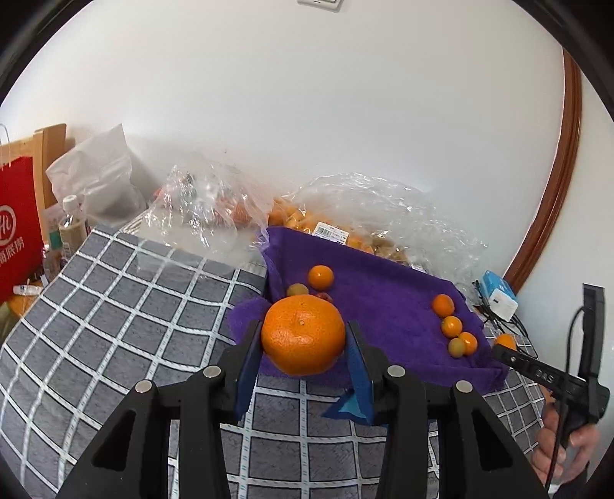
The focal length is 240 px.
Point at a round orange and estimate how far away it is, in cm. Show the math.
Pixel: (321, 278)
Opposite edges: (307, 278), (333, 278)
Size in the image = 333 - 307 = 26 px
Physical size: about 3.2 cm
Distance = focal length * physical size / size in the image = 240 * 3.2 / 26 = 29.5 cm
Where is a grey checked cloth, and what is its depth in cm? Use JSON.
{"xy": [111, 324], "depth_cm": 15.7}
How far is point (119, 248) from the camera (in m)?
0.219
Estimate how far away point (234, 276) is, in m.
0.267
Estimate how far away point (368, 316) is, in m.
0.282
